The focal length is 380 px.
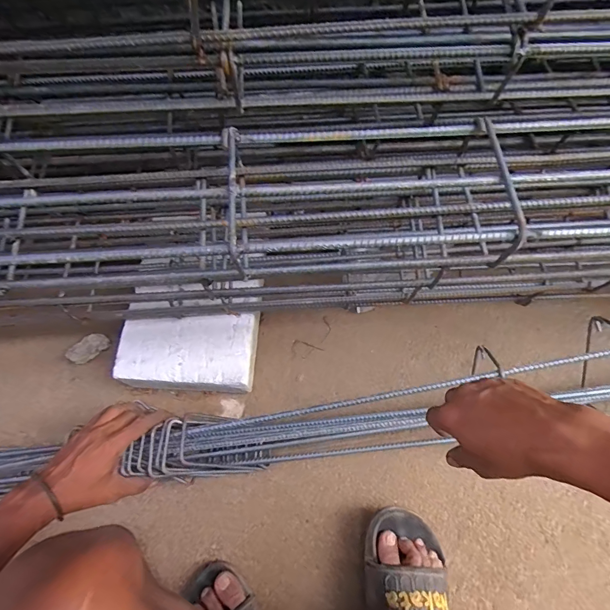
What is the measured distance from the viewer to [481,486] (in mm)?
565

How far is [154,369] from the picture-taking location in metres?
0.562

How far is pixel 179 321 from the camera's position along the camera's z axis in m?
0.592

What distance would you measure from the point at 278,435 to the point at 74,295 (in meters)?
0.336

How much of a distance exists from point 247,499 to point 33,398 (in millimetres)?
404

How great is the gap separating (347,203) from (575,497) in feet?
1.814

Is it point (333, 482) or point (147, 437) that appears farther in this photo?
point (333, 482)

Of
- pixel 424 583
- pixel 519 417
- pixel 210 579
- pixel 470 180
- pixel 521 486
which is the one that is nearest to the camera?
pixel 519 417

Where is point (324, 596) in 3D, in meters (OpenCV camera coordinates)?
(0.026, 0.398, 0.514)

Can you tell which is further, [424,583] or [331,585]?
[331,585]

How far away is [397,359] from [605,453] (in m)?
0.419

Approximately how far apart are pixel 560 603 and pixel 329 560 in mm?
315

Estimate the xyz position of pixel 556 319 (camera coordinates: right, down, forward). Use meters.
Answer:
(0.455, 0.026, 0.681)

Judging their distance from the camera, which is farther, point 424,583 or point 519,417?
point 424,583

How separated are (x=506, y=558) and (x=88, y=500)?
55.5cm

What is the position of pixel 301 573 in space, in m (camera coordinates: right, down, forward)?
(-0.004, 0.372, 0.521)

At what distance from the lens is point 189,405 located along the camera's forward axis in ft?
2.036

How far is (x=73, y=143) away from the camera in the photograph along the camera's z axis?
1.183ft

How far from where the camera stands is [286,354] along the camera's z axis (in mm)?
647

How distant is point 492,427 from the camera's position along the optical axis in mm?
286

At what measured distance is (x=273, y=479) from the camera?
570 millimetres

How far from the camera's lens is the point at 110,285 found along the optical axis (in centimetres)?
39.5

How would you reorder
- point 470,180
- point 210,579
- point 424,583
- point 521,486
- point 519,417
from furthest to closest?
point 521,486 > point 210,579 > point 424,583 > point 470,180 > point 519,417
